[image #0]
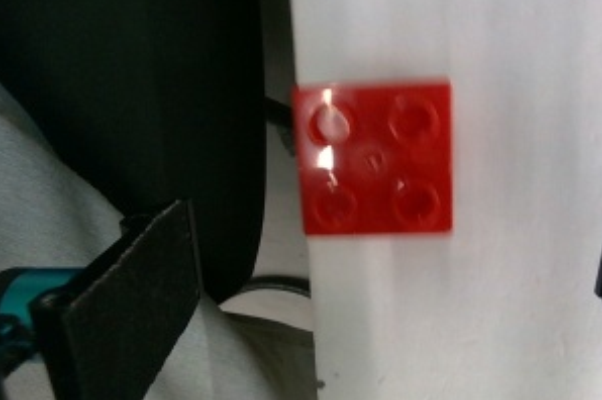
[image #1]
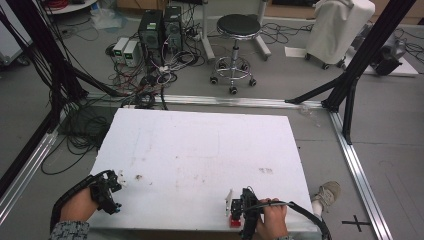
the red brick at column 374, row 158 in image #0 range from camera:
3in
